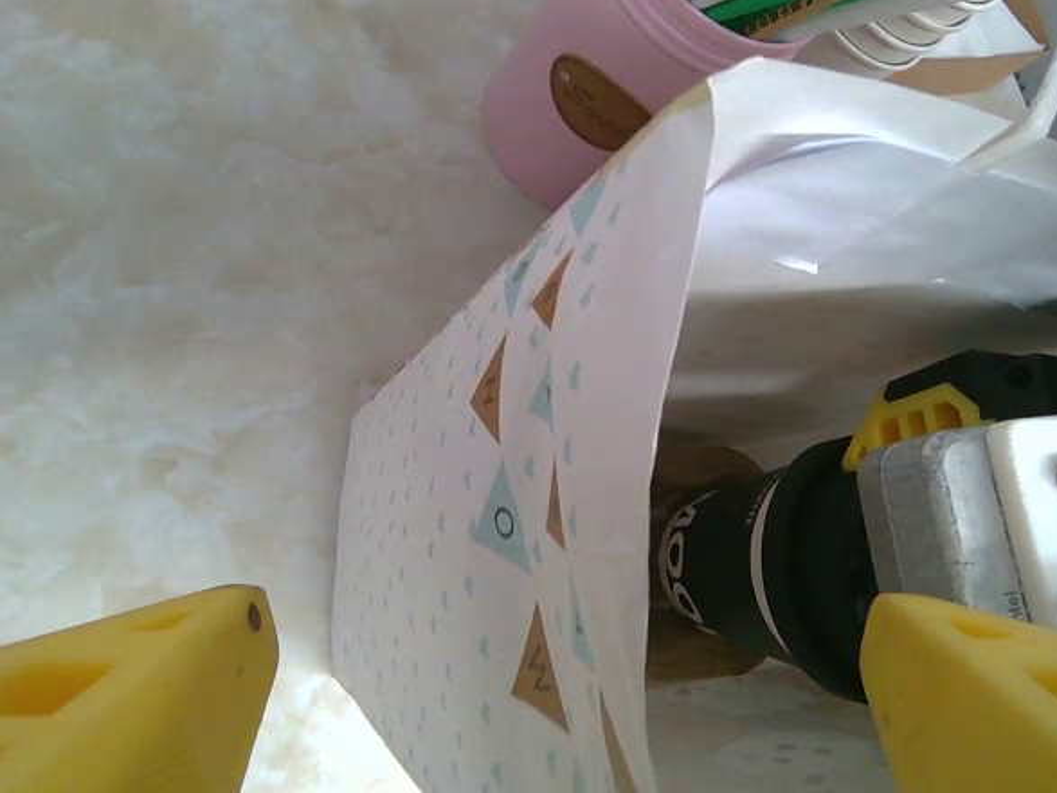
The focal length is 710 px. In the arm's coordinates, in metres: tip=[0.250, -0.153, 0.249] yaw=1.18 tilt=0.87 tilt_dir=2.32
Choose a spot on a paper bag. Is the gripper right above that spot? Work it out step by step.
Paper bag: at (524, 523)
Where the gripper would land: (316, 601)
Offset right in the image ≈ 0.007 m
Offset up in the image ≈ 0.017 m
Image right, in the arm's axes = (cos(yaw), sin(yaw)) = (cos(1.18), sin(1.18)) = (0.381, 0.925)
Image up, in the arm's axes = (-sin(yaw), cos(yaw)) = (-0.925, 0.381)
Move = offset right × image right + offset up × image up = 0.007 × (0.381, 0.925) + 0.017 × (-0.925, 0.381) = (-0.013, 0.013) m
Target = tip + move = (0.250, -0.153) + (-0.013, 0.013) = (0.237, -0.140) m
Length of the move = √((-0.013)² + 0.013²) = 0.018 m
Lined up (within 0.02 m)? 0.018 < 0.02, so yes
